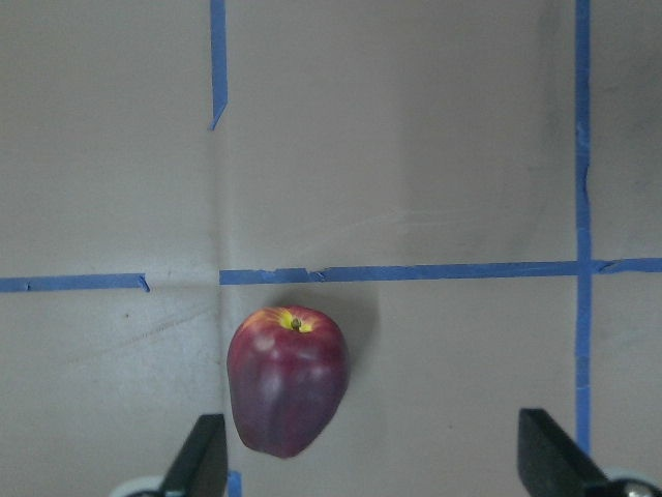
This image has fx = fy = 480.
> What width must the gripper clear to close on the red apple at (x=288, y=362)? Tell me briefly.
About 0.073 m.
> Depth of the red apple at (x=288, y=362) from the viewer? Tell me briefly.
Approximately 0.277 m.
